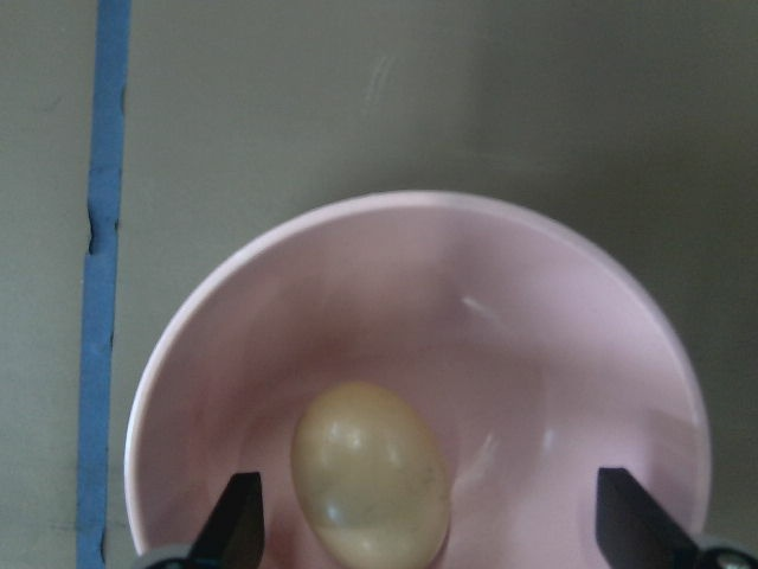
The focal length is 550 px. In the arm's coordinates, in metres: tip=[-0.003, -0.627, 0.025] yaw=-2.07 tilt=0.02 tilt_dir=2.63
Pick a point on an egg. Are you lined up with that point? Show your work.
Egg: pixel (370, 474)
Going straight down, the gripper lands at: (424, 483)
Gap right in the picture ≈ -0.016 m
Gap up in the picture ≈ 0.006 m
Picture right, in the arm's axes = (cos(yaw), sin(yaw)) = (cos(-2.07), sin(-2.07)) = (-0.479, -0.878)
Picture up, in the arm's axes = (-sin(yaw), cos(yaw)) = (0.878, -0.479)
Move = gap right × picture right + gap up × picture up = -0.016 × (-0.479, -0.878) + 0.006 × (0.878, -0.479) = (0.013, 0.011) m
New position = tip + move = (-0.003, -0.627) + (0.013, 0.011) = (0.010, -0.616) m
Length of the move = √(0.013² + 0.011²) = 0.017 m
Lined up (within 0.02 m)? 0.017 < 0.02, so yes
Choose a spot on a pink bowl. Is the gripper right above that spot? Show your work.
Pink bowl: pixel (546, 370)
Going straight down, the gripper lands at: (424, 483)
Gap right in the picture ≈ 0.038 m
Gap up in the picture ≈ 0.031 m
Picture right, in the arm's axes = (cos(yaw), sin(yaw)) = (cos(-2.07), sin(-2.07)) = (-0.479, -0.878)
Picture up, in the arm's axes = (-sin(yaw), cos(yaw)) = (0.878, -0.479)
Move = gap right × picture right + gap up × picture up = 0.038 × (-0.479, -0.878) + 0.031 × (0.878, -0.479) = (0.009, -0.048) m
New position = tip + move = (-0.003, -0.627) + (0.009, -0.048) = (0.006, -0.675) m
Length of the move = √(0.009² + (-0.048)²) = 0.049 m
Lined up (within 0.02 m)? 0.049 ≥ 0.02, so no
